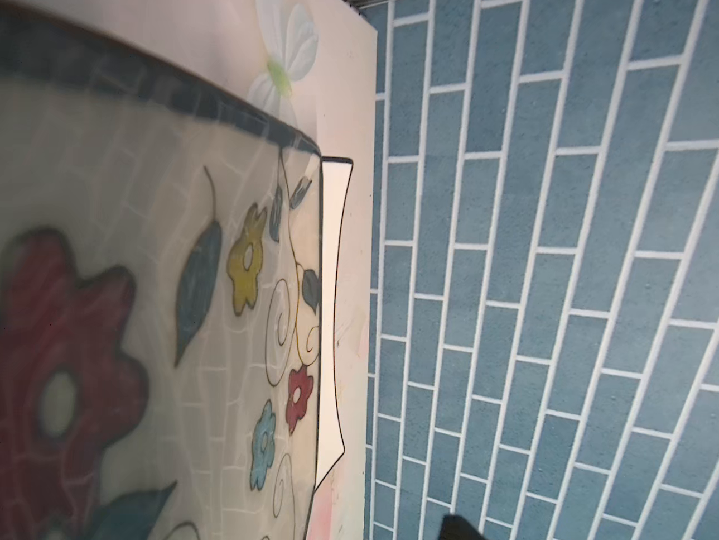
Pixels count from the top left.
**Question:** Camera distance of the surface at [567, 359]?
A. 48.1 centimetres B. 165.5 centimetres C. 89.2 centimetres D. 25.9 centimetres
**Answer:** A

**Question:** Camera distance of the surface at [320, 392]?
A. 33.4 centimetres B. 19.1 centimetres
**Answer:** A

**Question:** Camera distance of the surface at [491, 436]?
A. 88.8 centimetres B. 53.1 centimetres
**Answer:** B

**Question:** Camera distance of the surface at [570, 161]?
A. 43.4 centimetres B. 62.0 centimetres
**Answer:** A

